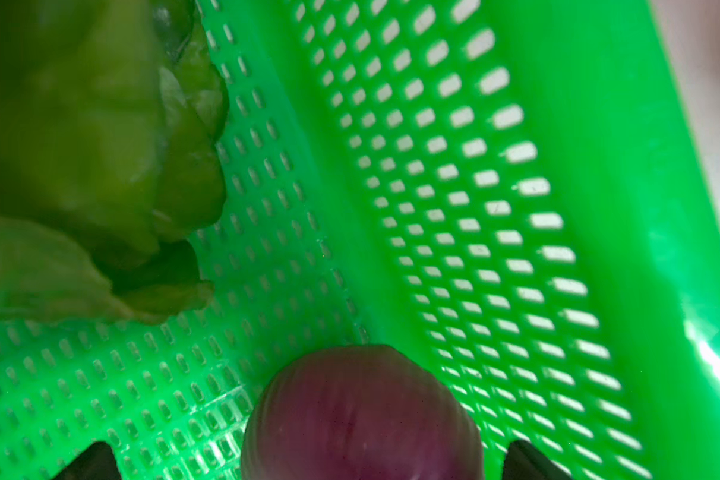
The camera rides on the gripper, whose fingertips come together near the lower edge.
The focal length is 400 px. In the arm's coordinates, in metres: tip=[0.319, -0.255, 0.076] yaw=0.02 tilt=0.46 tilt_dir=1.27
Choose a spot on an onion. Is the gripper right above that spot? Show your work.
Onion: at (357, 463)
Going straight down, the gripper lands at: (304, 466)
Gap right in the picture: about 0.012 m
Gap up in the picture: about 0.002 m
Picture right, in the arm's axes = (cos(yaw), sin(yaw)) = (cos(0.02), sin(0.02)) = (1.000, 0.020)
Picture up, in the arm's axes = (-sin(yaw), cos(yaw)) = (-0.020, 1.000)
Move = gap right * picture right + gap up * picture up = 0.012 * (1.000, 0.020) + 0.002 * (-0.020, 1.000) = (0.012, 0.002) m
Goal = tip + move = (0.319, -0.255) + (0.012, 0.002) = (0.331, -0.253) m
Distance to move = sqrt(0.012^2 + 0.002^2) = 0.012 m
Lined up (within 0.02 m)? 0.012 < 0.02, so yes
